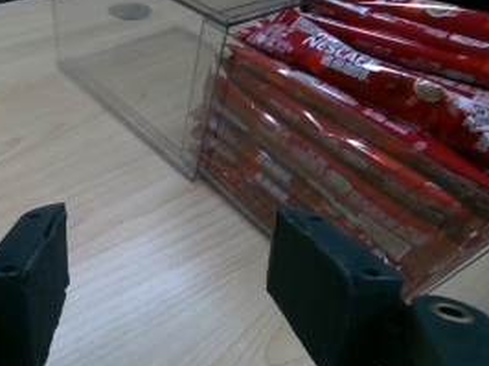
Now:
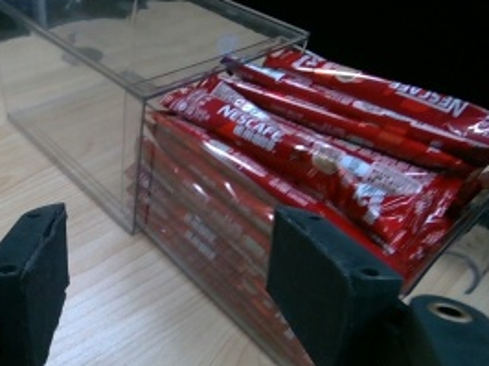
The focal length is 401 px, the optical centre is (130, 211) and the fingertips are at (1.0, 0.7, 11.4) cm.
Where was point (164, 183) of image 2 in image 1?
[237, 121]
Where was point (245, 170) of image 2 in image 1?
[335, 99]
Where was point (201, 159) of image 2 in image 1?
[283, 91]
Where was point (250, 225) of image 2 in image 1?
[337, 159]
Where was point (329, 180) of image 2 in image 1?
[431, 109]
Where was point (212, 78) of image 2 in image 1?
[290, 12]
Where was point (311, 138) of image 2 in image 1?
[404, 72]
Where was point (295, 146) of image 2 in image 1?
[393, 73]
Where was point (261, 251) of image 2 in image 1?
[348, 186]
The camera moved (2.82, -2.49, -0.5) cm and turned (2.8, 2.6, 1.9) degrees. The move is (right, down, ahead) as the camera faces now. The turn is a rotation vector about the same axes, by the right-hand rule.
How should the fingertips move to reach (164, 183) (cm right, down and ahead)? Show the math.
In image 1: (237, 121)
Lens distortion: small
Corrected for the turn = (237, 121) rotated by (-2.8, -2.6, -1.9) degrees = (214, 139)
Disparity in x = 214 - 164 = 50 px
Pixels from centre = 214 - 130 = 84 px
Depth = (focal length · move right - pixels from centre · move ahead) / disparity = (401 · 2.82 - 84 · (-0.5)) / 50 = (1130.82 - (-42)) / 50 = 1172.82 / 50 = 23.5 cm
Right of the camera = (x - centre x) · depth / focal length = (164 - 130) · 23.5 / 401 = 2.0 cm
Down from the camera = (y - centre y) · depth / focal length = (183 - 211) · 23.5 / 401 = -1.6 cm
Offset = (right, down, depth) - fingertips = (2.0, -1.6, 23.5) - (1.0, 0.7, 11.4) = (1.0, -2.3, 12.1) cm
Between the fingers? no
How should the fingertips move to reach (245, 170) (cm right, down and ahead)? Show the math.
In image 1: (335, 99)
Lens distortion: small
Corrected for the turn = (335, 99) rotated by (-2.8, -2.6, -1.9) degrees = (307, 116)
Disparity in x = 307 - 245 = 62 px
Pixels from centre = 307 - 130 = 177 px
Depth = (focal length · move right - pixels from centre · move ahead) / disparity = (401 · 2.82 - 177 · (-0.5)) / 62 = (1130.82 - (-88.5)) / 62 = 1219.32 / 62 = 19.7 cm
Right of the camera = (x - centre x) · depth / focal length = (245 - 130) · 19.7 / 401 = 5.6 cm
Down from the camera = (y - centre y) · depth / focal length = (170 - 211) · 19.7 / 401 = -2.0 cm
Offset = (right, down, depth) - fingertips = (5.6, -2.0, 19.7) - (1.0, 0.7, 11.4) = (4.6, -2.7, 8.3) cm
Between the fingers? no
